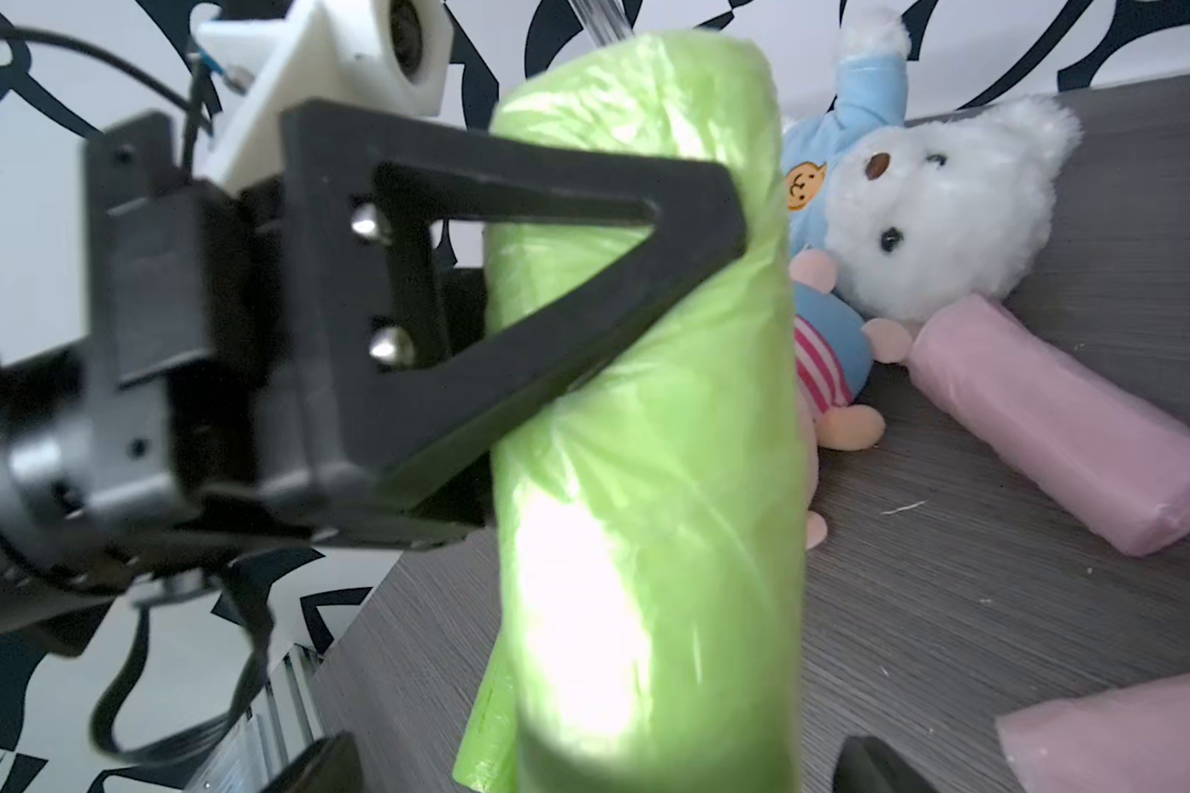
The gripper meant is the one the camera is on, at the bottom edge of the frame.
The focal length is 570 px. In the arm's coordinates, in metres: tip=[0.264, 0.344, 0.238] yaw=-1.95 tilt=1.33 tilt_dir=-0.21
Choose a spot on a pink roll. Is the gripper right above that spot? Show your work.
Pink roll: pixel (1129, 469)
Spot straight below the gripper: below the image
Error right in the image ≈ 0.133 m
Error up in the image ≈ 0.127 m
Image right, in the arm's axes = (cos(yaw), sin(yaw)) = (cos(-1.95), sin(-1.95)) = (-0.370, -0.929)
Image up, in the arm's axes = (-sin(yaw), cos(yaw)) = (0.929, -0.370)
Move = error right × image right + error up × image up = 0.133 × (-0.370, -0.929) + 0.127 × (0.929, -0.370) = (0.069, -0.171) m
Target = tip + move = (0.264, 0.344) + (0.069, -0.171) = (0.333, 0.173) m
Distance to move = √(0.069² + (-0.171)²) = 0.184 m
Lined up (within 0.02 m)? 0.184 ≥ 0.02, so no
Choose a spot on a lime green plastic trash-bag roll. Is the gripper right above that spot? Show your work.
Lime green plastic trash-bag roll: pixel (651, 477)
Spot straight below the gripper: below the image
Error right in the image ≈ 0.021 m
Error up in the image ≈ 0.035 m
Image right, in the arm's axes = (cos(yaw), sin(yaw)) = (cos(-1.95), sin(-1.95)) = (-0.370, -0.929)
Image up, in the arm's axes = (-sin(yaw), cos(yaw)) = (0.929, -0.370)
Move = error right × image right + error up × image up = 0.021 × (-0.370, -0.929) + 0.035 × (0.929, -0.370) = (0.025, -0.032) m
Target = tip + move = (0.264, 0.344) + (0.025, -0.032) = (0.289, 0.312) m
Distance to move = √(0.025² + (-0.032)²) = 0.041 m
Lined up (within 0.02 m)? 0.041 ≥ 0.02, so no
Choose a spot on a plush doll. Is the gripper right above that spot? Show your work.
Plush doll: pixel (839, 341)
Spot straight below the gripper: below the image
Error right in the image ≈ 0.056 m
Error up in the image ≈ 0.249 m
Image right, in the arm's axes = (cos(yaw), sin(yaw)) = (cos(-1.95), sin(-1.95)) = (-0.370, -0.929)
Image up, in the arm's axes = (-sin(yaw), cos(yaw)) = (0.929, -0.370)
Move = error right × image right + error up × image up = 0.056 × (-0.370, -0.929) + 0.249 × (0.929, -0.370) = (0.211, -0.144) m
Target = tip + move = (0.264, 0.344) + (0.211, -0.144) = (0.475, 0.200) m
Distance to move = √(0.211² + (-0.144)²) = 0.255 m
Lined up (within 0.02 m)? 0.255 ≥ 0.02, so no
